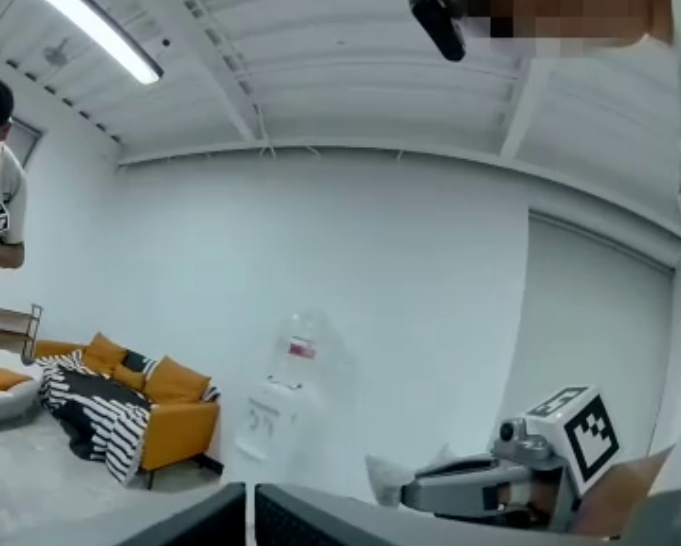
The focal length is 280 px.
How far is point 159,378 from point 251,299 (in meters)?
0.982

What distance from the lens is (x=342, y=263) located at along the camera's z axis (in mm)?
2101

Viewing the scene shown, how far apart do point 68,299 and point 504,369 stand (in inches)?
165.79

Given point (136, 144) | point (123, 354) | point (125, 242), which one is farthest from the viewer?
point (136, 144)

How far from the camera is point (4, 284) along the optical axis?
1.603 meters

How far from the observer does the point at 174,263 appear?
2301 millimetres

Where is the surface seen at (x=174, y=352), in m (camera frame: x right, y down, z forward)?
(-1.350, 0.620, 1.993)

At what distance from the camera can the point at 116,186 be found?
2.878m

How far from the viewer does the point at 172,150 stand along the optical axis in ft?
8.918

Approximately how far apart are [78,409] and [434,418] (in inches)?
95.37

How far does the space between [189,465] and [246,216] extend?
6.837ft

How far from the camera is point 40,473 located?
27.48 inches

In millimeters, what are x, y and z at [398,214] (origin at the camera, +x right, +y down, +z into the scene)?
(427, -427, 2185)

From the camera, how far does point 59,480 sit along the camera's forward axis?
0.737 meters

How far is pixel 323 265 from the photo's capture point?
2.111 metres

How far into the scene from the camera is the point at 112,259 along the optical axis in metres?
2.456

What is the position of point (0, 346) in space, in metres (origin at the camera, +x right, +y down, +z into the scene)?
(-3.226, 0.510, 1.430)

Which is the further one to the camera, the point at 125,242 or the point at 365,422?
the point at 125,242

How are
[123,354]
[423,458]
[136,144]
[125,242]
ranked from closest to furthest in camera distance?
1. [423,458]
2. [123,354]
3. [125,242]
4. [136,144]

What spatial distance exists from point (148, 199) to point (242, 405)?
243.4 centimetres

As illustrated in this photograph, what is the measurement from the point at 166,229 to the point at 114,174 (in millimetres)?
1480

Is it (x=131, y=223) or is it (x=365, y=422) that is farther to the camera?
(x=131, y=223)

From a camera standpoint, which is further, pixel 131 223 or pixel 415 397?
pixel 131 223
